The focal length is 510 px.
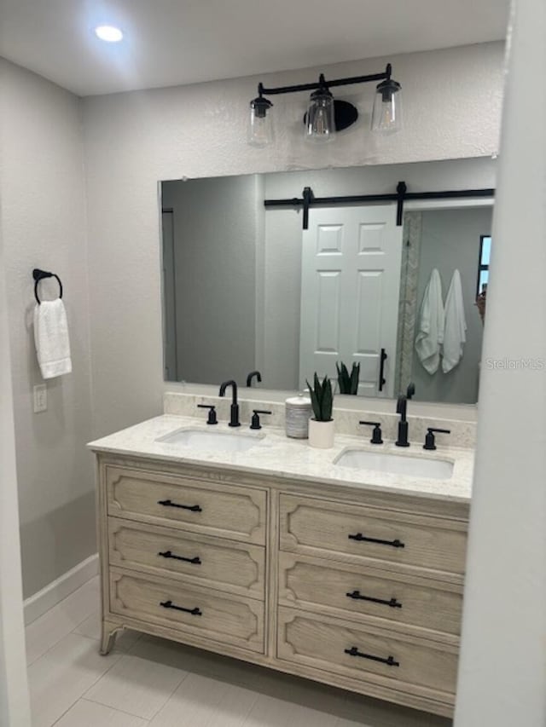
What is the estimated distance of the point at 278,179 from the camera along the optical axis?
7.23ft

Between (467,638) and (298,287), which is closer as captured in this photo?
(467,638)

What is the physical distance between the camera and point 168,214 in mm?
2406

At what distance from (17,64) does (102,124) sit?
0.43 meters

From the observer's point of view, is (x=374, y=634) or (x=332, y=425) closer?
(x=374, y=634)

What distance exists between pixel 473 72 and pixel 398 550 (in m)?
1.75

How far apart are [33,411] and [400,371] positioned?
5.46 feet

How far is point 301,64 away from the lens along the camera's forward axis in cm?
207

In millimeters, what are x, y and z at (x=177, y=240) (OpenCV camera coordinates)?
(-453, -585, 2410)

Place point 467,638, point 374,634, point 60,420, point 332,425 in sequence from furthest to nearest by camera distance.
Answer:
1. point 60,420
2. point 332,425
3. point 374,634
4. point 467,638

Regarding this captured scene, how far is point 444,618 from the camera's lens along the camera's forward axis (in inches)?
63.5

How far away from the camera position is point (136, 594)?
6.68 feet

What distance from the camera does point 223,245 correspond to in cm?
234

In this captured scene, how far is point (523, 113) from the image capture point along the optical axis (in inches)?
13.2

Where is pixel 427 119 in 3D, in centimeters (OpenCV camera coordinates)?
(60, -95, 197)

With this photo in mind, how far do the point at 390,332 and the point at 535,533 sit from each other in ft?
5.89

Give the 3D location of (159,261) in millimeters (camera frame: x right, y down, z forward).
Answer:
(-553, -497, 2455)

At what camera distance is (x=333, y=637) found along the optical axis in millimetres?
1754

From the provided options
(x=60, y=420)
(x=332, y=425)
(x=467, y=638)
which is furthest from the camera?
(x=60, y=420)

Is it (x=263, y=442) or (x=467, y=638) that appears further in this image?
(x=263, y=442)

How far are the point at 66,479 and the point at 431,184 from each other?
2.18 meters

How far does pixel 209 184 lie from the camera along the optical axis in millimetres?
2330

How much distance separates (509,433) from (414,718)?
1980 mm
